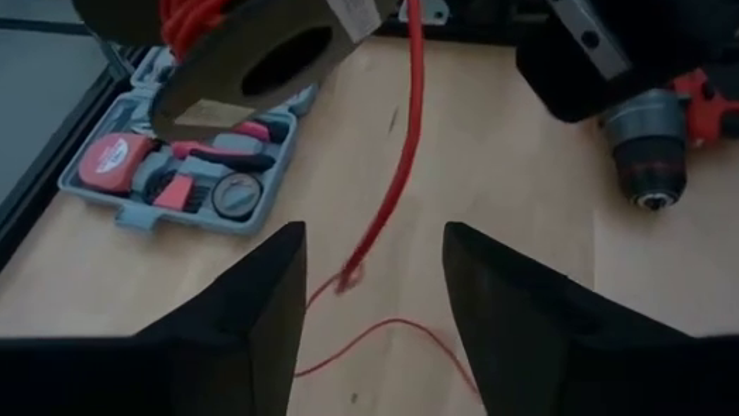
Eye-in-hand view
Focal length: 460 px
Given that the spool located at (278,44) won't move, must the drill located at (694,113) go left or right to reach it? Left
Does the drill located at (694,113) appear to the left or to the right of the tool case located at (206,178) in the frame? Right
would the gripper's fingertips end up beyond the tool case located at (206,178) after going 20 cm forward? No
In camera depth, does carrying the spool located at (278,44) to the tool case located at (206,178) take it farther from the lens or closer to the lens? Farther
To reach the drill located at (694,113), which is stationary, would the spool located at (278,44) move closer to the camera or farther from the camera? Farther
